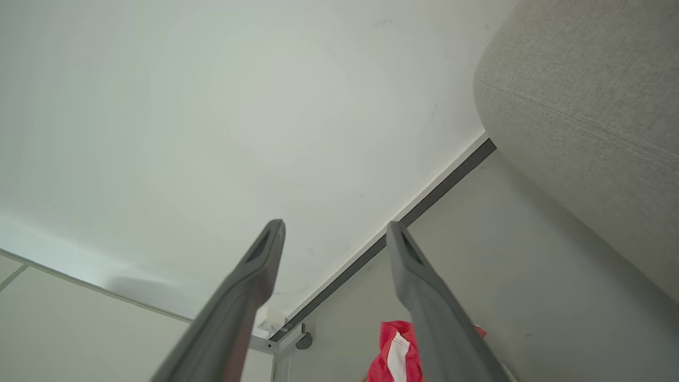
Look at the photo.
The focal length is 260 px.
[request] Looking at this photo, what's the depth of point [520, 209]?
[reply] Around 55.4 centimetres.
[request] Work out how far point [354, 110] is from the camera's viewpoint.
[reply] Around 61.5 centimetres.
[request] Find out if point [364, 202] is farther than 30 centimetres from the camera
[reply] yep
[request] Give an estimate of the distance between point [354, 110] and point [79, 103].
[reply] Around 64.0 centimetres.
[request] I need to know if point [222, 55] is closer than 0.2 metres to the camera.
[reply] nope
